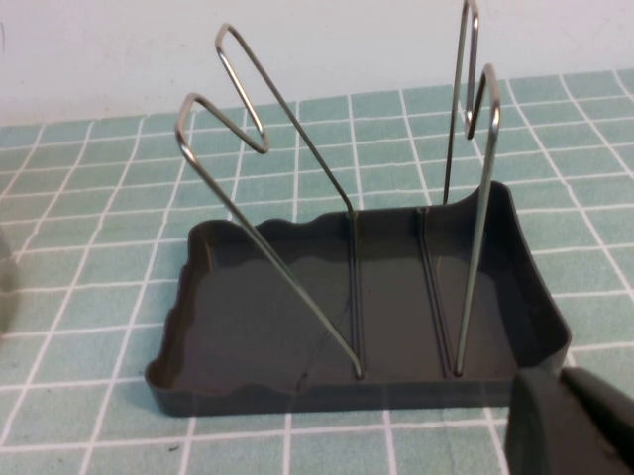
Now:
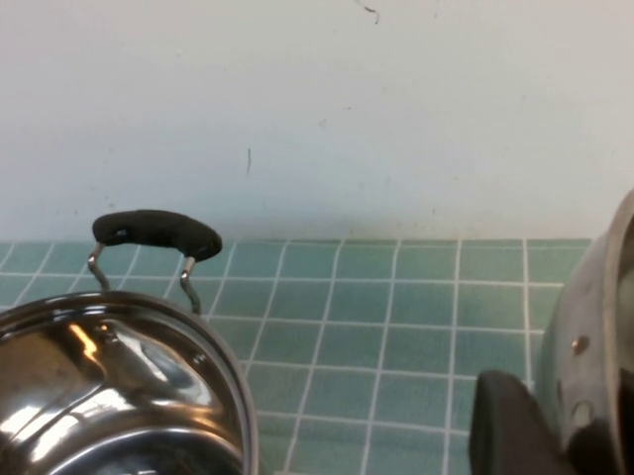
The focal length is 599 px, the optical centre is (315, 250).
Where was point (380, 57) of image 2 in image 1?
out of view
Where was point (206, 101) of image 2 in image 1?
out of view
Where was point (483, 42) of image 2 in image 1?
out of view
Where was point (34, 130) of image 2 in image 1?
out of view
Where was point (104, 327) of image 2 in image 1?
out of view
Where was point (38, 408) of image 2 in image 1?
out of view
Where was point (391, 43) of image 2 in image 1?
out of view
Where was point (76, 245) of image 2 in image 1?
out of view
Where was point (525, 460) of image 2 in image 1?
on the gripper
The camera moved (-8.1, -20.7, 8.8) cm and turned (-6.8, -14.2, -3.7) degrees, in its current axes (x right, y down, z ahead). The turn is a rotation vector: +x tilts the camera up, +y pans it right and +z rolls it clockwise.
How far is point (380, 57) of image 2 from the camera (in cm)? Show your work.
Same point in image 1: out of view, so can't triangulate
Estimated depth ≈ 41.8 cm
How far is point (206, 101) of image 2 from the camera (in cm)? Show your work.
Same point in image 1: out of view, so can't triangulate
Estimated depth ≈ 46.9 cm
